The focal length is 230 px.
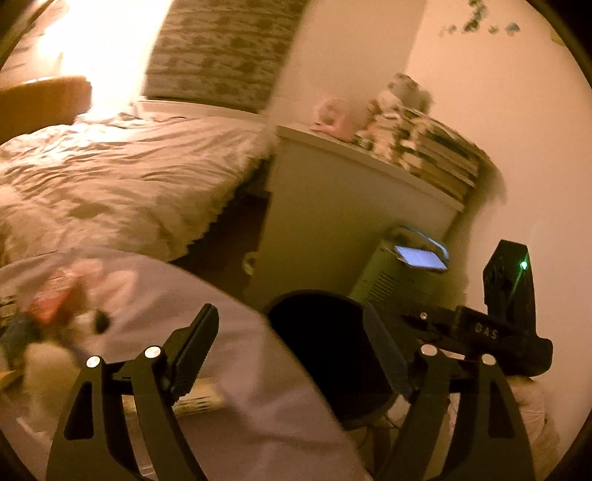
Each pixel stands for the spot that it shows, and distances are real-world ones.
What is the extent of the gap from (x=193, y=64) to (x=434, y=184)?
191.9 cm

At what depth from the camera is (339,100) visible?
53.31 inches

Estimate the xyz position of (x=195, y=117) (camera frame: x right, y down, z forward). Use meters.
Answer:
(-0.769, -1.051, 1.505)

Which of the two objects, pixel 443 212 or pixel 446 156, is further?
pixel 443 212

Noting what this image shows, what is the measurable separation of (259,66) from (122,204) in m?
1.520

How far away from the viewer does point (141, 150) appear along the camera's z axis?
3.361ft

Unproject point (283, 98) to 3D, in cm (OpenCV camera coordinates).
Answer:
(-5.2, -110.4, 143.8)

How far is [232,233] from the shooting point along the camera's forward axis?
4.654 feet

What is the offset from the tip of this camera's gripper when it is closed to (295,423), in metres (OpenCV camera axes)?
(0.004, 0.130, 0.037)

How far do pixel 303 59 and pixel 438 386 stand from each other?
6.160ft

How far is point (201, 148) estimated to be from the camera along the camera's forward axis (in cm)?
112.6

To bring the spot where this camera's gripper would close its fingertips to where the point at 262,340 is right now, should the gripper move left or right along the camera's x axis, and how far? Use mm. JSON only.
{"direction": "left", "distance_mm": 31}

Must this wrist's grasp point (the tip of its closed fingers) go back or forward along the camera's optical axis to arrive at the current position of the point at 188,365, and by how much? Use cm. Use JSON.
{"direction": "back", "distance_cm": 5.5}

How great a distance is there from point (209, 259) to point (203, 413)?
3.453 feet

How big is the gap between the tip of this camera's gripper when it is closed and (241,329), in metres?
0.137

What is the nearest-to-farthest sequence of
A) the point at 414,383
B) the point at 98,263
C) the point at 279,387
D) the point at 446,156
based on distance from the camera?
the point at 414,383 < the point at 279,387 < the point at 98,263 < the point at 446,156

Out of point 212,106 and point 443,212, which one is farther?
point 212,106

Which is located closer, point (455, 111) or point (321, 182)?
point (321, 182)

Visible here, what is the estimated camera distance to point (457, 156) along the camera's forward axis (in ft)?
1.590

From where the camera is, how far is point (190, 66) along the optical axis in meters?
1.285

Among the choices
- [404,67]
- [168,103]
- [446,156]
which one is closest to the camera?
[446,156]

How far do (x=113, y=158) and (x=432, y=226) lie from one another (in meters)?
1.441

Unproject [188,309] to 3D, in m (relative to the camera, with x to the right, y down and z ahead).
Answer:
(-0.122, 0.074, 0.246)

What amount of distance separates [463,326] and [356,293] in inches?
20.24

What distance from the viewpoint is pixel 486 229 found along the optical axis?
1.562 ft

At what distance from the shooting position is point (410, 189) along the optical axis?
561mm

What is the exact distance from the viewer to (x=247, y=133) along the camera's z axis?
130.6 cm
